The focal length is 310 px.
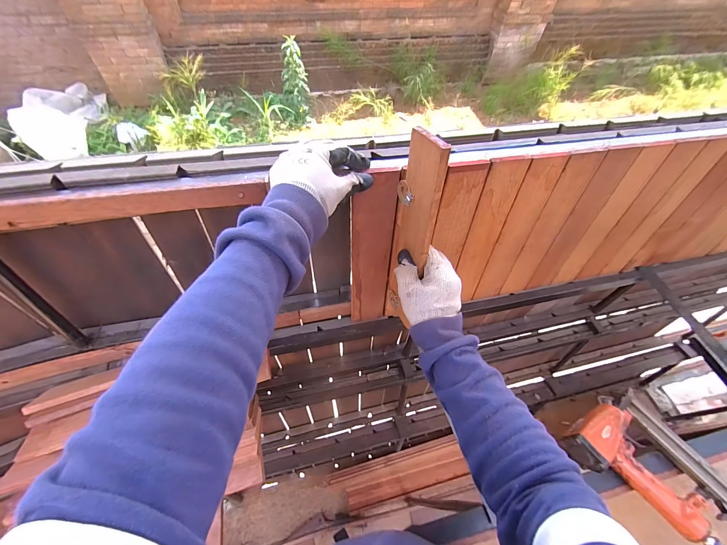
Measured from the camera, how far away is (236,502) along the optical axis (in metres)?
1.085

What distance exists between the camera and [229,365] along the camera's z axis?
0.231 metres

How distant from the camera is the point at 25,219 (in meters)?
0.365

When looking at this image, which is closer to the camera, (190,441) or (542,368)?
(190,441)

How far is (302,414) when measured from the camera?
98.7cm

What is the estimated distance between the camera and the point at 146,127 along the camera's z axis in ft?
7.217

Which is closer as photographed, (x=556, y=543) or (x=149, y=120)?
(x=556, y=543)

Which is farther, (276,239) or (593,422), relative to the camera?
(593,422)

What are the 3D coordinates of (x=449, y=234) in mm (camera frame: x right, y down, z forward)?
(147, -66, 525)

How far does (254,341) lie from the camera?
0.847 feet

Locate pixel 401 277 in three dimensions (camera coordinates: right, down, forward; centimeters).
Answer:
(5.5, 0.7, 45.1)

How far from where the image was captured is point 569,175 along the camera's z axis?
49.4cm

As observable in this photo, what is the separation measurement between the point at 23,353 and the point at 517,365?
4.185 feet

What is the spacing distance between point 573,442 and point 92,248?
827 mm

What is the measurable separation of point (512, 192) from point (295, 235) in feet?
1.205

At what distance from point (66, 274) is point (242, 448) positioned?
0.390 m

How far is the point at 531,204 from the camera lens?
52.1cm

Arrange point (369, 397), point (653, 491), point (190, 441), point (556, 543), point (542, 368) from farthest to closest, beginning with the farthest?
point (542, 368)
point (369, 397)
point (653, 491)
point (556, 543)
point (190, 441)

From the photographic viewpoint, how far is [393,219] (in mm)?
480

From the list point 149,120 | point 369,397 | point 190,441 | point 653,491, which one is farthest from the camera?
point 149,120

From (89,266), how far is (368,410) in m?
0.843

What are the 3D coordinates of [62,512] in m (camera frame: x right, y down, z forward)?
(-0.152, 0.121, 0.156)

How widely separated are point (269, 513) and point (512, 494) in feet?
3.573
